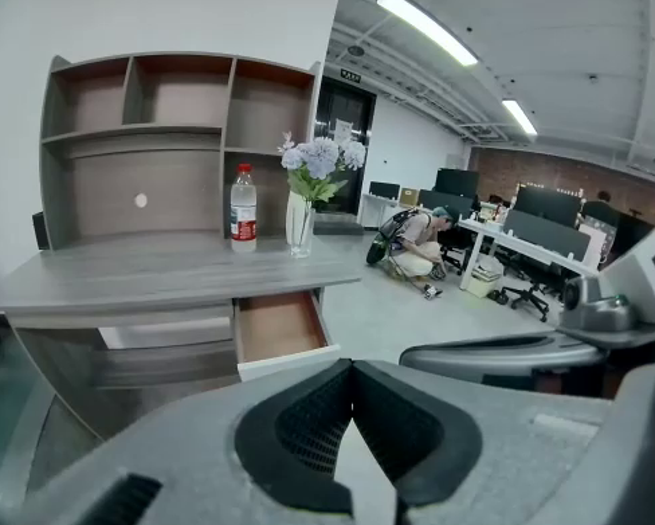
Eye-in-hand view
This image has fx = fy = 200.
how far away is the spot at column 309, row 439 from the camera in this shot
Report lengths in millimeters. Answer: About 70 mm.
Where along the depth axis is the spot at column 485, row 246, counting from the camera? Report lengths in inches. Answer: About 84.9 in.
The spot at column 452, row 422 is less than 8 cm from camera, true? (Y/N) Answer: Y.
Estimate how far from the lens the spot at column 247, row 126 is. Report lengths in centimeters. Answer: About 60.3 cm.
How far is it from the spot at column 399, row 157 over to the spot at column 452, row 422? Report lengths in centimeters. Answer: About 450.4 cm.
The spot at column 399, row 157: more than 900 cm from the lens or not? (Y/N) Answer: N.
